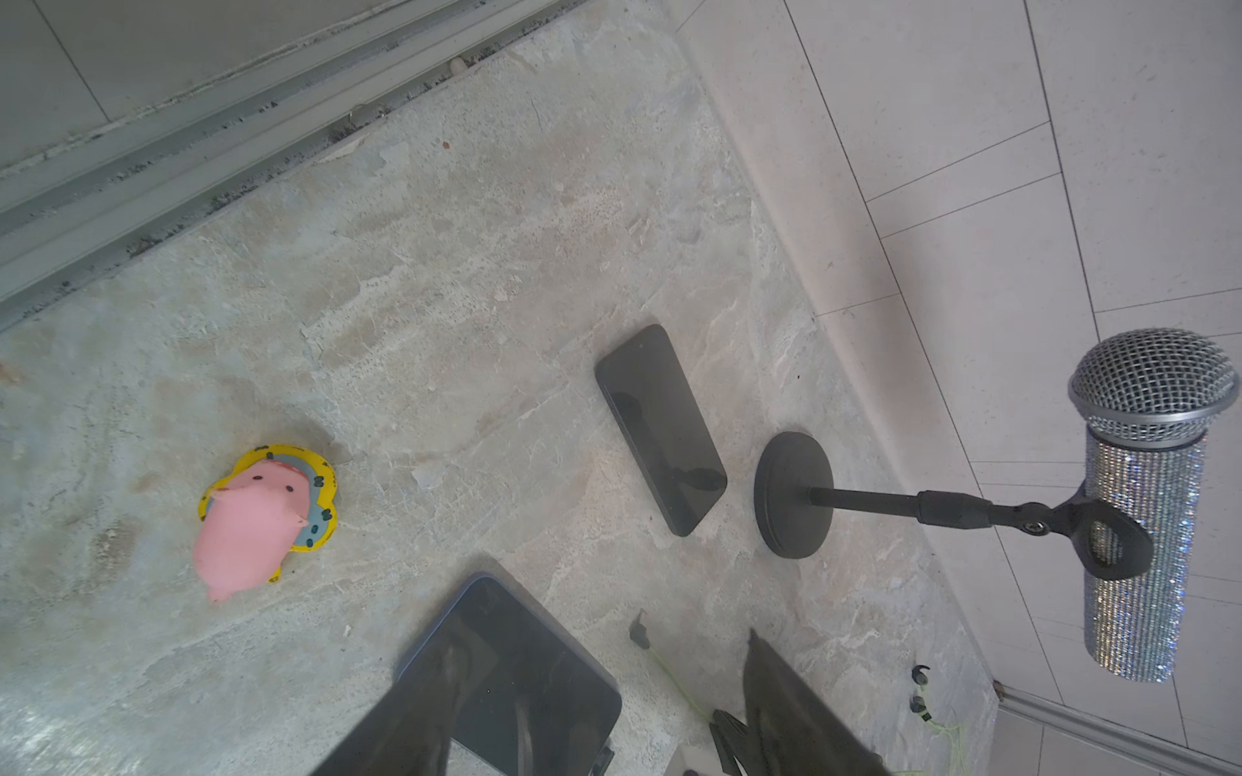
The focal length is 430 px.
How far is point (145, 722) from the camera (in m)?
0.170
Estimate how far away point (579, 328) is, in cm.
29.4
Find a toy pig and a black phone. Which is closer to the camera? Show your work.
Toy pig: pixel (261, 505), depth: about 16.5 cm
Black phone: pixel (640, 376), depth: about 31.6 cm
Comparison: 16.5 < 31.6
Answer: toy pig
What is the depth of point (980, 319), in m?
0.412
